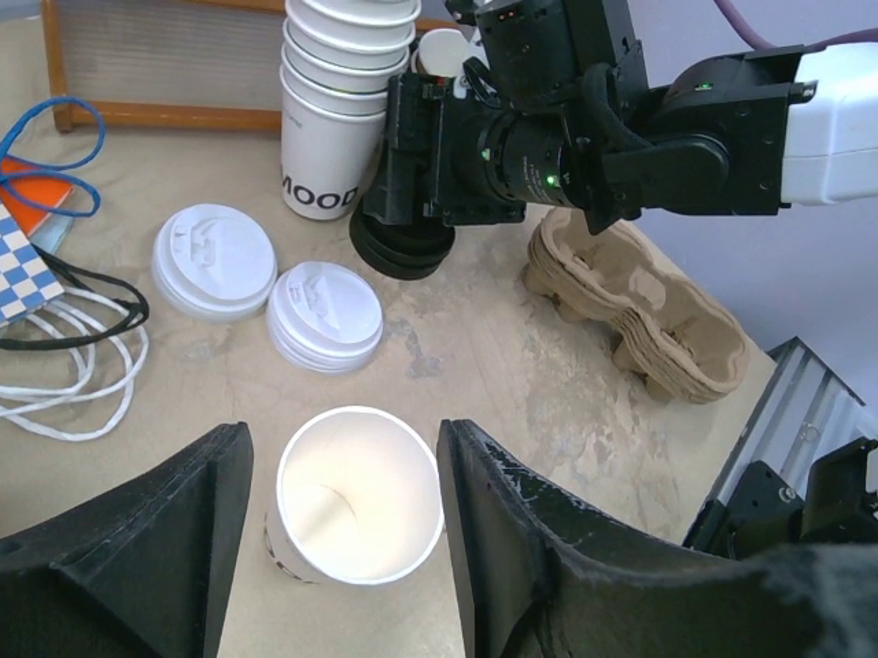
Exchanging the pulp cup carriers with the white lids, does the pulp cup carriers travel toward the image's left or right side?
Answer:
Left.
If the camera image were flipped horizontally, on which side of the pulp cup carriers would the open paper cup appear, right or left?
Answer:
Right.
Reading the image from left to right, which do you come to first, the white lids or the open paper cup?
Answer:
The white lids.
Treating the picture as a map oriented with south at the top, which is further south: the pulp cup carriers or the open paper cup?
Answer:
The pulp cup carriers.
